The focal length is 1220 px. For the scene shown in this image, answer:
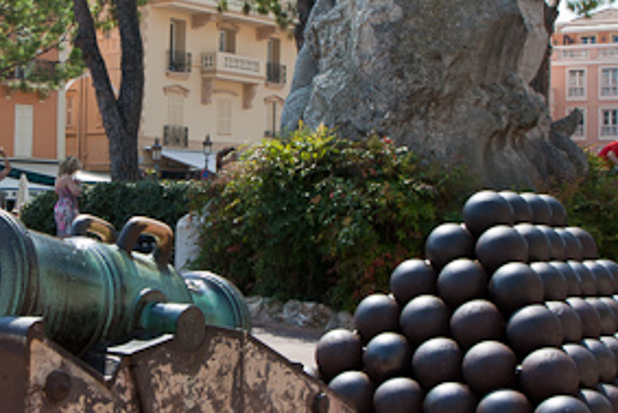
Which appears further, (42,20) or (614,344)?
(42,20)

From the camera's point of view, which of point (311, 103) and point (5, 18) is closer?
point (311, 103)

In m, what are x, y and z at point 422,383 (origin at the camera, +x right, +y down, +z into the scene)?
(0.55, 0.86, 6.07)

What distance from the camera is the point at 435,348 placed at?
5.99m

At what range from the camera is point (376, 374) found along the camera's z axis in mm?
6214

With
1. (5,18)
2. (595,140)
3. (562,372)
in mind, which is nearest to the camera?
(562,372)

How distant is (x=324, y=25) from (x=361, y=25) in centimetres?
105

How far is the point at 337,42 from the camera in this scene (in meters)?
11.5

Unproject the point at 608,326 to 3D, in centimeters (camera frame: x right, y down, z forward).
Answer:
(152, 61, 641)

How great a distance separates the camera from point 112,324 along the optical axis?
383 cm

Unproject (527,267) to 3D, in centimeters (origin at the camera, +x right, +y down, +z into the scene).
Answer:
(103, 29, 593)

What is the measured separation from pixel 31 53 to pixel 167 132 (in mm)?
13096

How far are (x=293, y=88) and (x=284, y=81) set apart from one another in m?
42.6

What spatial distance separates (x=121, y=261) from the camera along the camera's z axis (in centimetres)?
392

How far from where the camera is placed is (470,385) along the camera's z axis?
593cm

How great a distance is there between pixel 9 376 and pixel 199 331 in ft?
2.29

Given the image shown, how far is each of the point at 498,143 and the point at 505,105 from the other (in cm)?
36

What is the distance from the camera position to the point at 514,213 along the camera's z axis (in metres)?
6.40

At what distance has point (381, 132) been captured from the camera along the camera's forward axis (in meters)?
10.7

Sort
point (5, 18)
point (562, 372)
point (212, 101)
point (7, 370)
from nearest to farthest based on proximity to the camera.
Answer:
point (7, 370)
point (562, 372)
point (5, 18)
point (212, 101)

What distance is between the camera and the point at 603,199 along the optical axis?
10606 millimetres

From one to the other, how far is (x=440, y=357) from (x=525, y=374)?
0.43 m

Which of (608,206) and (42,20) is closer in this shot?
(608,206)
